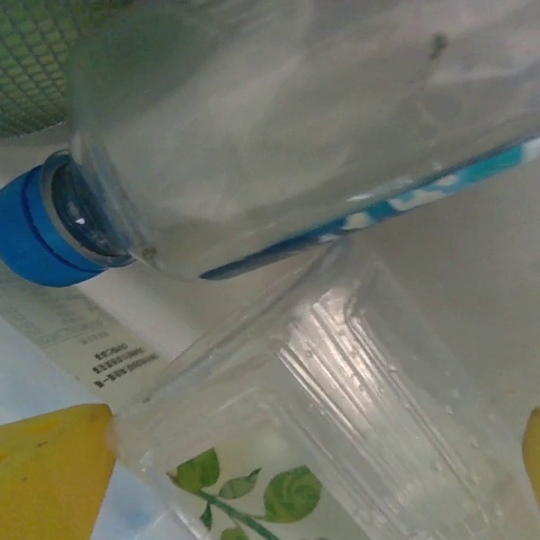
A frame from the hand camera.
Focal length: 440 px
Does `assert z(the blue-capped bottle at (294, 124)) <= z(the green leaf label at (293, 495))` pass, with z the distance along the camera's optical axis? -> yes
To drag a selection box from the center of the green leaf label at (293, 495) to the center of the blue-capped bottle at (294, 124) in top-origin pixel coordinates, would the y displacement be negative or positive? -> negative
